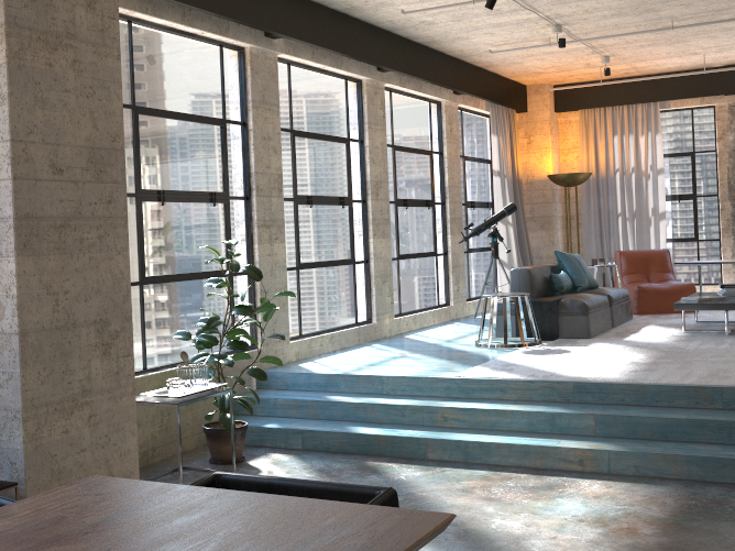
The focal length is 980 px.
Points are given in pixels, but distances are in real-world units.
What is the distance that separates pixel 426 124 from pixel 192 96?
478 cm

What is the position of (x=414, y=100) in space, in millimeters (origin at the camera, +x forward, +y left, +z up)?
(11407, -543, 2046)

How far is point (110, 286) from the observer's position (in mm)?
5585

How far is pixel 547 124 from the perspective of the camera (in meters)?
14.4

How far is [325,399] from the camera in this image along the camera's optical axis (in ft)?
24.3

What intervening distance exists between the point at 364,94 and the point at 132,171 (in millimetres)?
3873

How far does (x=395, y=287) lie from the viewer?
35.5 ft

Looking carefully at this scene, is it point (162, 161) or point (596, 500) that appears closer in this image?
point (596, 500)

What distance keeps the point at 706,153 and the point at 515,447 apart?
9050mm

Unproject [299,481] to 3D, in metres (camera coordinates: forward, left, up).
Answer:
(3.21, 0.22, -0.67)

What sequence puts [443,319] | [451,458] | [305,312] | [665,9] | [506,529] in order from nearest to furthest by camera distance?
1. [506,529]
2. [451,458]
3. [305,312]
4. [665,9]
5. [443,319]

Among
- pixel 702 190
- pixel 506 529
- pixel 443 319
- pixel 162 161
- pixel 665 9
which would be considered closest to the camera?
pixel 506 529

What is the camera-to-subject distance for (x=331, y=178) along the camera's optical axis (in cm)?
949

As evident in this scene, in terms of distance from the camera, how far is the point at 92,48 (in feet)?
18.0

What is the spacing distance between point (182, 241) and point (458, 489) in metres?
2.83

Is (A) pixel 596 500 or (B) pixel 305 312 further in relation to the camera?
(B) pixel 305 312

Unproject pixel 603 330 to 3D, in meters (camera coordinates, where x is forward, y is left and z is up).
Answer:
(9.97, -2.35, -0.54)

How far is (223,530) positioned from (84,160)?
333 cm

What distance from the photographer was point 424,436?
6.71 m

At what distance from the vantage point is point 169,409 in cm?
700

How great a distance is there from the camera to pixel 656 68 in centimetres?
1365

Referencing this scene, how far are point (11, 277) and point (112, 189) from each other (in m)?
0.92

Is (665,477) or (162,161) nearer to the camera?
(665,477)
